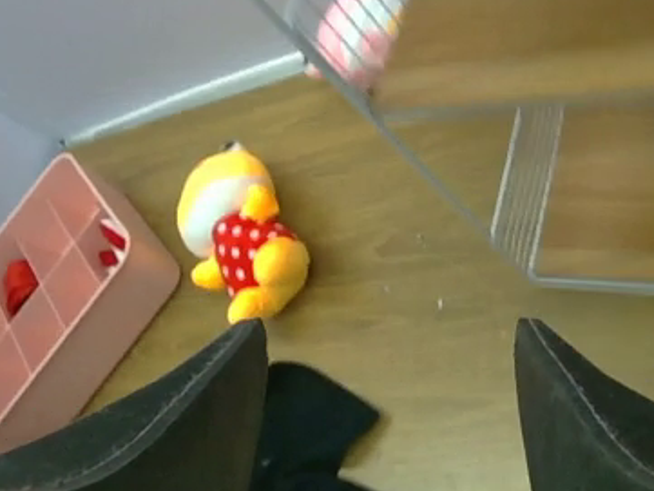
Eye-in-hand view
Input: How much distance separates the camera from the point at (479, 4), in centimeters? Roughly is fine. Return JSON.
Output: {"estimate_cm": 35}
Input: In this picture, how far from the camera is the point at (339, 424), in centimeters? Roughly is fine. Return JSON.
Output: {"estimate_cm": 59}
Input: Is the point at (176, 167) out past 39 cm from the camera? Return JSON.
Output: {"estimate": true}
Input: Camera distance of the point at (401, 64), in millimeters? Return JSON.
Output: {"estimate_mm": 361}
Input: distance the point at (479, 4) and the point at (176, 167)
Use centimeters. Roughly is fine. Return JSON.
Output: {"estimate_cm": 60}
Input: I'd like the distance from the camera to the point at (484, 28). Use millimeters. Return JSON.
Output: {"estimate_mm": 337}
